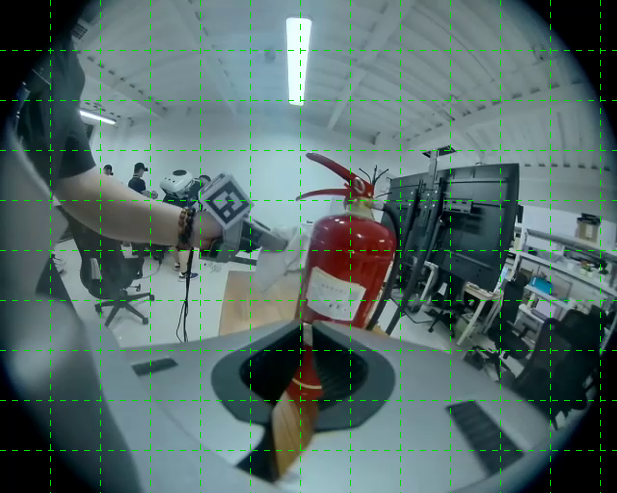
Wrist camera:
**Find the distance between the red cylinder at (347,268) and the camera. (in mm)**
167

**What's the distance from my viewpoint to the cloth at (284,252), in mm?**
319

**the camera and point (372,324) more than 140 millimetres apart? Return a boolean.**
True

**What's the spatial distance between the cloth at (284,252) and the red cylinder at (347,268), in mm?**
181

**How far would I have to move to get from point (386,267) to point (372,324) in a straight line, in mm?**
162

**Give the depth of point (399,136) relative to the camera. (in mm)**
2008

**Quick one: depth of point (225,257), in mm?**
257

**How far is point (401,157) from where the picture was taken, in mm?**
2189

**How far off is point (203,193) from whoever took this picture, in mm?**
192

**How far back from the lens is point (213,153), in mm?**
2002

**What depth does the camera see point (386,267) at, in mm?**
178

